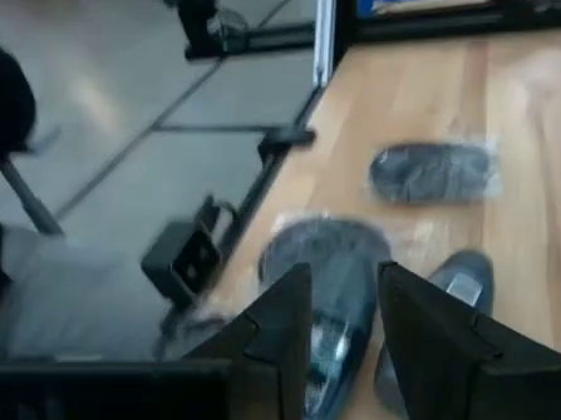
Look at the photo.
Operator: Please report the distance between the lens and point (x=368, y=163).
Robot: The range from the camera to point (x=368, y=163) is 36.7 cm.
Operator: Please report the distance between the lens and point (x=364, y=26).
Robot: The range from the camera to point (x=364, y=26) is 56.2 cm.
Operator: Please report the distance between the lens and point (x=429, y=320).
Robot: The range from the camera to point (x=429, y=320) is 7.1 cm.
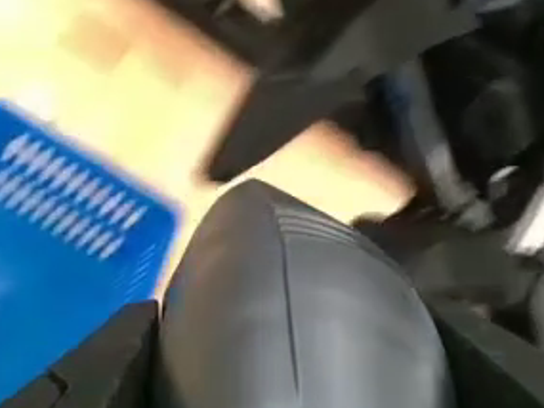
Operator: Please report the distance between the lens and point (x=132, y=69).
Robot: The range from the camera to point (x=132, y=69) is 46.2 cm.
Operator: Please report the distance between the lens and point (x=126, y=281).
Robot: The range from the camera to point (x=126, y=281) is 31.3 cm.
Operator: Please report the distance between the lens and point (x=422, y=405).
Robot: The range from the camera to point (x=422, y=405) is 7.5 cm.
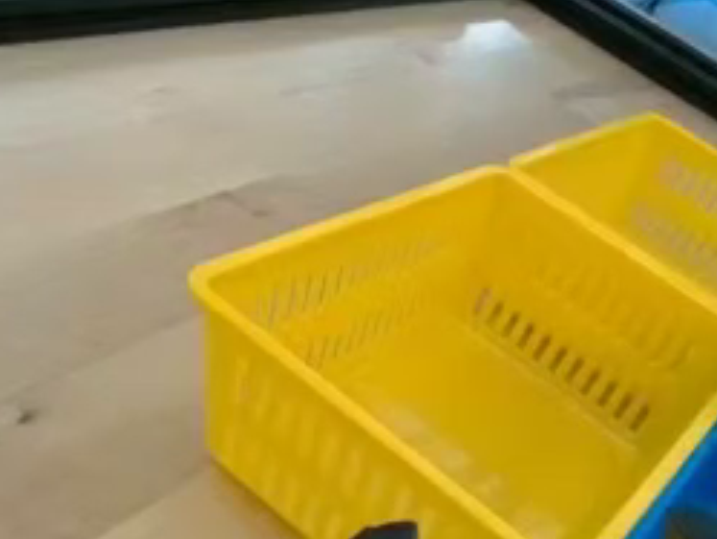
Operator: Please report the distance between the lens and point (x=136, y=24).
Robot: The range from the camera to point (x=136, y=24) is 44.6 cm.
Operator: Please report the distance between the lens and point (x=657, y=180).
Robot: The range from the camera to point (x=657, y=180) is 44.6 cm.
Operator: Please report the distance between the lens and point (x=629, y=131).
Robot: The range from the camera to point (x=629, y=131) is 42.1 cm.
